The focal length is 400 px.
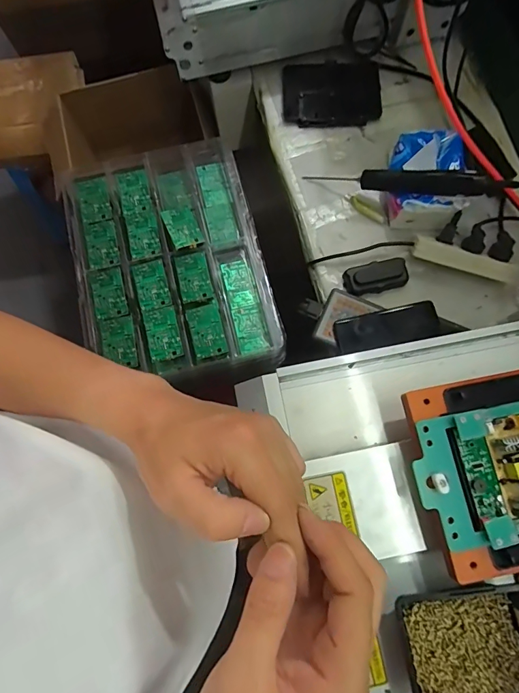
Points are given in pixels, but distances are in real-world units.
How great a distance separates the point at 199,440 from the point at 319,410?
304 mm

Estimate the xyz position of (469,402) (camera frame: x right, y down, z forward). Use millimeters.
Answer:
(232, 62, 440)

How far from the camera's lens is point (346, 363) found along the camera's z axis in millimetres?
521

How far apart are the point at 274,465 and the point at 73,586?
5.45 inches

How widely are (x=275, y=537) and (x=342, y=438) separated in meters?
0.297

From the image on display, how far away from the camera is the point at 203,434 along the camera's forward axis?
229 millimetres

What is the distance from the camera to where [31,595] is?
8.22 inches

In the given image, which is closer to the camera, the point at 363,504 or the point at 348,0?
the point at 363,504

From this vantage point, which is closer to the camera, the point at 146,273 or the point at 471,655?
the point at 471,655

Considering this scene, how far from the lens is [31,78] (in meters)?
1.190

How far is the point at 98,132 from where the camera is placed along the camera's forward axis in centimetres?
111.2

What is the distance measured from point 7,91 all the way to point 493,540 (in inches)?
61.02

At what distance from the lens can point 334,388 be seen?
514mm

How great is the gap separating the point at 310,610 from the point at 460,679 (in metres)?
0.312

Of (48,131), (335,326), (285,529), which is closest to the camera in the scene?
(285,529)

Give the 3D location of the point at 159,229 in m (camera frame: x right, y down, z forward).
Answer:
(-0.198, -0.232, 0.792)

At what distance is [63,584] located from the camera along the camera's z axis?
0.228 meters

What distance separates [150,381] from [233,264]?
0.557m

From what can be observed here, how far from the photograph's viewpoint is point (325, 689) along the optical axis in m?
0.180

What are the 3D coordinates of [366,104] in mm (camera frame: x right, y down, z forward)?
(202, -457, 755)

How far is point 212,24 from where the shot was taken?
0.683 meters

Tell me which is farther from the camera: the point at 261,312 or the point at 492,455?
the point at 261,312

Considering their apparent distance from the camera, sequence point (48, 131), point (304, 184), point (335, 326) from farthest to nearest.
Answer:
point (48, 131) → point (304, 184) → point (335, 326)
